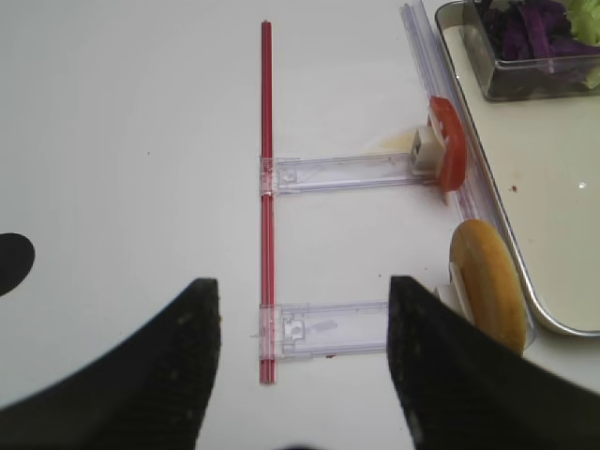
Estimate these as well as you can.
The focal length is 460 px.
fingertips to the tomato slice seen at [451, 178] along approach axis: 0.246 metres
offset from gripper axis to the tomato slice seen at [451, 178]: right: 0.122 metres; down: 0.045 metres
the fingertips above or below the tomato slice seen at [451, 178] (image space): below
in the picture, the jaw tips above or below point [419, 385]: above
